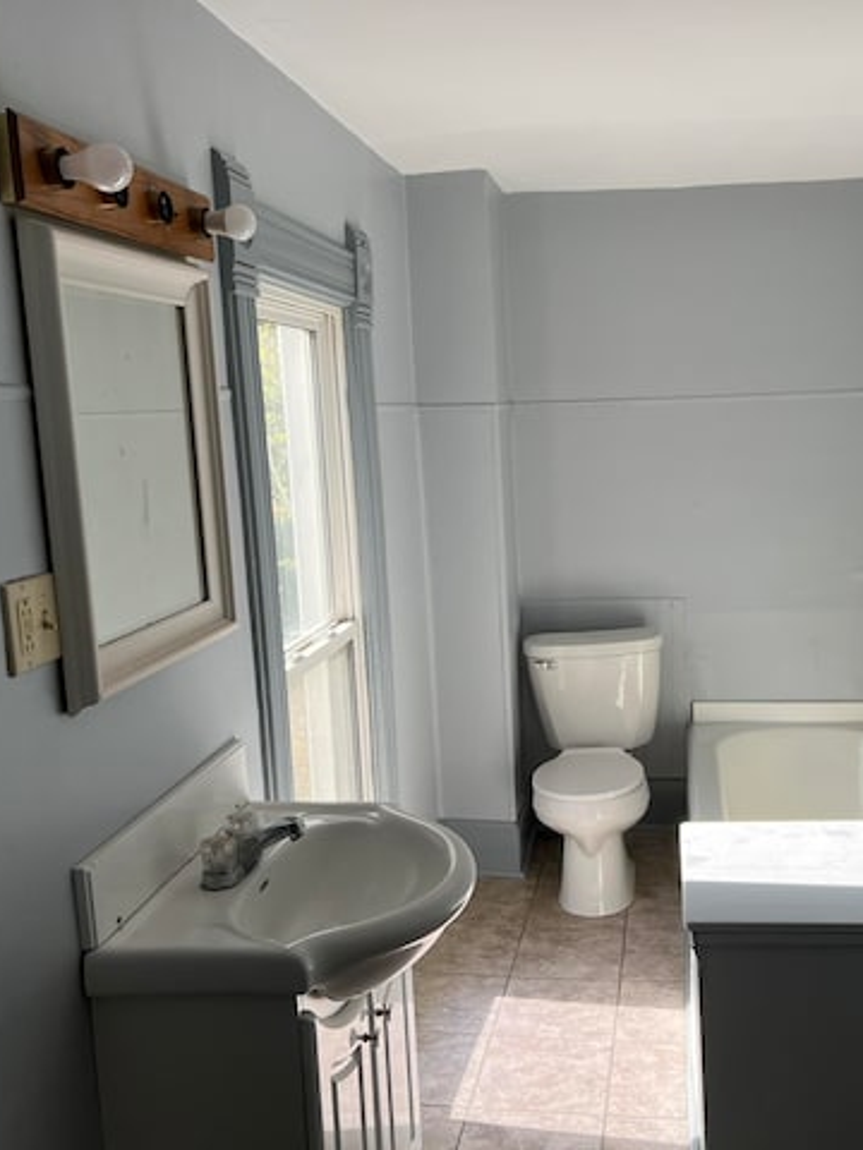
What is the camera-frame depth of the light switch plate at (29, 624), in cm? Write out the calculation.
Edge pixels: (24, 576), (34, 671)
True span across the line of sight ≈ 12.6 cm
Span in pixels = sqrt((34 - 24)^2 + (671 - 576)^2) = 96 px
Focal length ≈ 1090 px
Distance = focal length * true span / span in pixels = 1090 * 12.6 / 96 = 143.1 cm
